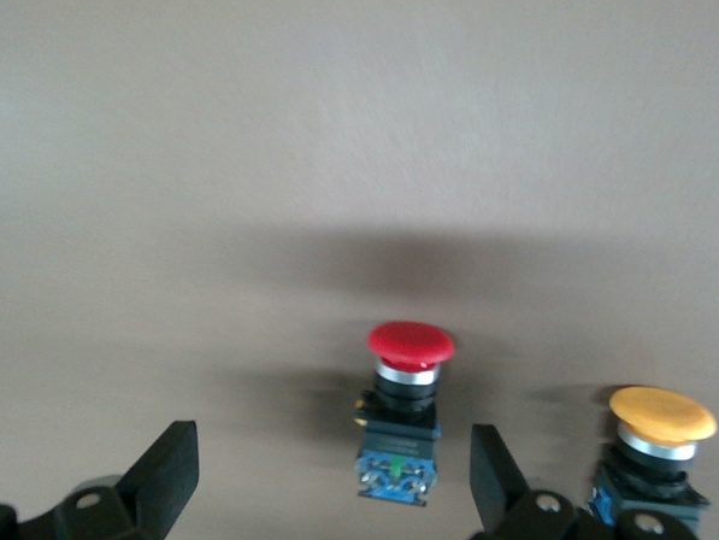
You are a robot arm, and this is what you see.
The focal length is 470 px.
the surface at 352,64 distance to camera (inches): 8
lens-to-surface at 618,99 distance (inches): 8
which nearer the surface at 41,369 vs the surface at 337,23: surface at 337,23
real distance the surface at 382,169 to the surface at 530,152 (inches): 3
